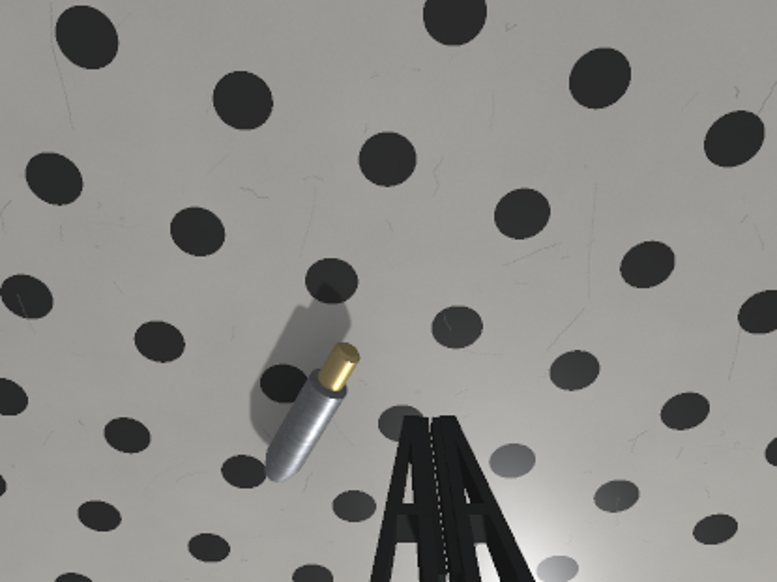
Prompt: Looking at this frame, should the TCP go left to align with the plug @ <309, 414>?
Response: yes

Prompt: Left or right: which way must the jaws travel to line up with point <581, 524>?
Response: To reach point <581, 524>, the hand has to go right.

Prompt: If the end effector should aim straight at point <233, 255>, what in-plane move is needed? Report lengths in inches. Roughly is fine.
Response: Centering the claw on point <233, 255> means moving it 2 in left and 1 in up.

